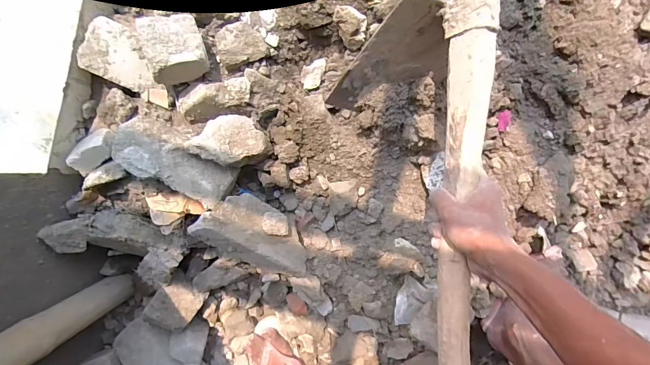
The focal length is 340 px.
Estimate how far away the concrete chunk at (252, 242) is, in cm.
65.4
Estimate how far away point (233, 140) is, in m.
0.572
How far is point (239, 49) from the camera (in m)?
0.598
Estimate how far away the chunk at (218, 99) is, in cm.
62.1
